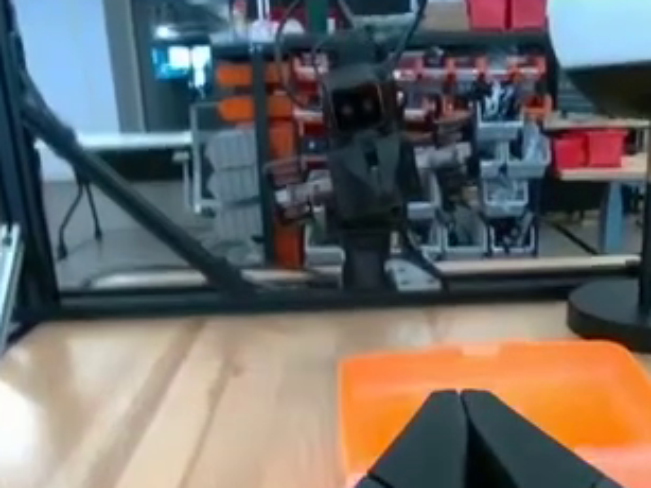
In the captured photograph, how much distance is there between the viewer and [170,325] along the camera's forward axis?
744 mm

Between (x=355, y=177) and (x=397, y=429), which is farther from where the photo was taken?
(x=355, y=177)

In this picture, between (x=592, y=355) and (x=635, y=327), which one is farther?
(x=635, y=327)

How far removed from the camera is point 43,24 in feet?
15.269

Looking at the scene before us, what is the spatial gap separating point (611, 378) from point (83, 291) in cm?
58.7

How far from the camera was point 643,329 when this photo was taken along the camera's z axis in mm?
590

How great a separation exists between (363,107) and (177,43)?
4.355 meters

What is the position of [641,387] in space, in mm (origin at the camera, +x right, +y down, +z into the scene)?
(217, 98, 445)

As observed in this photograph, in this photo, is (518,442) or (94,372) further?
(94,372)

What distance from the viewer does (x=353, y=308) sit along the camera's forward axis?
30.12 inches

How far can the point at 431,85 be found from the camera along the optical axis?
7.560 ft

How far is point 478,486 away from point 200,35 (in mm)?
4861

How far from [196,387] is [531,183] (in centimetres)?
192.7

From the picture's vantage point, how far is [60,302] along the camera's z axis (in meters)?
0.785

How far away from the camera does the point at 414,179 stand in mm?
589

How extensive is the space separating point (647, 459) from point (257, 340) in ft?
1.341

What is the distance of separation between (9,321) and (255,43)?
212.3cm

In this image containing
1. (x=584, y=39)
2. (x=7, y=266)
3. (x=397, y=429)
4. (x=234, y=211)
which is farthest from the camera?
(x=234, y=211)

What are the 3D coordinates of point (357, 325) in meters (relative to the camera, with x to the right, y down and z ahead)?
(0.035, 0.086, 0.711)

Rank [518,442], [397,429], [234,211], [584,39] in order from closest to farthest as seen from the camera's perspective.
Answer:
[518,442], [397,429], [584,39], [234,211]

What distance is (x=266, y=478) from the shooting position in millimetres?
439

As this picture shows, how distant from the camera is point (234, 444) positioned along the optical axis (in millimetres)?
487

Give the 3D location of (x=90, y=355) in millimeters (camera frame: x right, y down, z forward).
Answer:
(-225, 109, 675)
